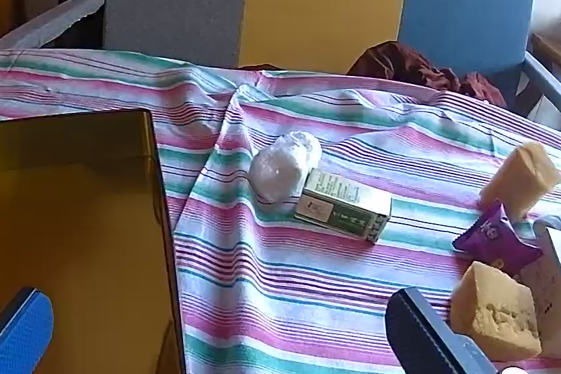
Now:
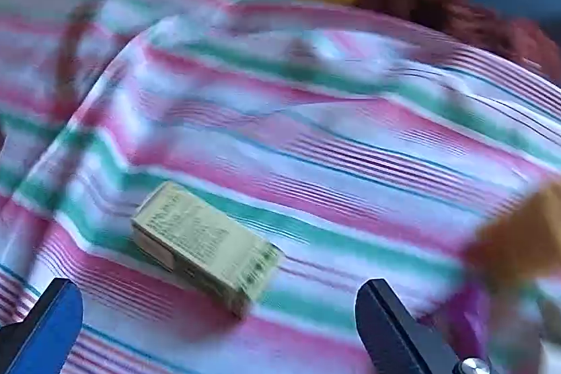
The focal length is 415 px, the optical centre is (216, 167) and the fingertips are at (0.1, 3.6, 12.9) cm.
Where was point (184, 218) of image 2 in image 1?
[333, 184]
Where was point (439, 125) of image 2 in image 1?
[443, 142]
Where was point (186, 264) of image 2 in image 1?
[344, 210]
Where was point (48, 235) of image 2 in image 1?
[239, 213]
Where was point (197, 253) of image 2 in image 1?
[351, 200]
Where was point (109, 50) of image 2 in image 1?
[215, 102]
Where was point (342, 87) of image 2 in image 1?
[378, 123]
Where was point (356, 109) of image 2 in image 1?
[392, 134]
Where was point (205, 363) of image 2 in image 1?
[370, 273]
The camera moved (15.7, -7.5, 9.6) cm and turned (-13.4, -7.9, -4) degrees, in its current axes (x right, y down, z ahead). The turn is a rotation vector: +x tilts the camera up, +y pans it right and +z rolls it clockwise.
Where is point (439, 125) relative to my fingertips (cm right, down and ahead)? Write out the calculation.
Same point in image 1: (443, 142)
Lens distortion: too large to triangulate
Estimated depth ≈ 28.9 cm
Right of the camera ≈ 17.4 cm
Down from the camera ≈ -3.3 cm
Offset = (right, down, depth) - fingertips = (17.4, -3.3, 28.9) - (0.1, 3.6, 12.9) = (17.3, -6.9, 16.0) cm
Between the fingers? no
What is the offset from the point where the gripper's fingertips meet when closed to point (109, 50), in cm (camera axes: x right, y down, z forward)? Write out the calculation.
Same point in image 1: (215, 102)
Lens distortion: small
Corrected for the turn = (215, 102) rotated by (13.4, 7.9, 4) degrees = (283, -2)
Parallax in x = 283 - 109 = 174 px
Pixels from centre = 283 - 216 = 67 px
Depth = (focal length * move right - pixels from centre * move ahead) / parallax = (415 * 15.7 - 67 * 9.6) / 174 = (6515.5 - 643.2) / 174 = 5872.3 / 174 = 33.7 cm
Right of the camera ≈ -9.2 cm
Down from the camera ≈ -10.1 cm
Offset = (right, down, depth) - fingertips = (-9.2, -10.1, 33.7) - (0.1, 3.6, 12.9) = (-9.3, -13.7, 20.8) cm
Between the fingers? no
